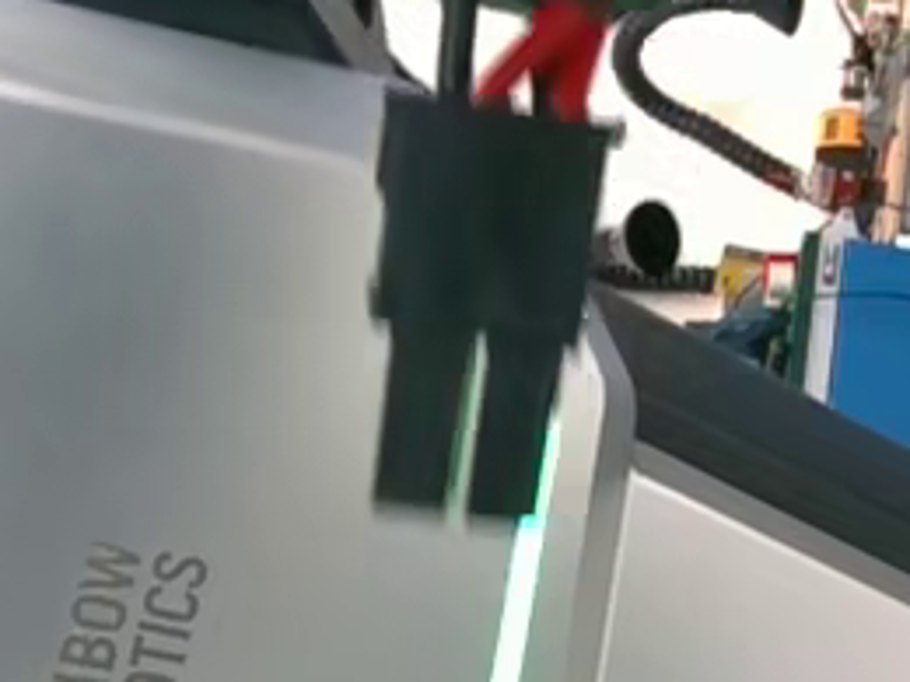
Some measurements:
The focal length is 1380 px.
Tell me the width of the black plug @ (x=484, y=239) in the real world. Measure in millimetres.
12
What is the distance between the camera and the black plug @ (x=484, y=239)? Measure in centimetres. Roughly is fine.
8
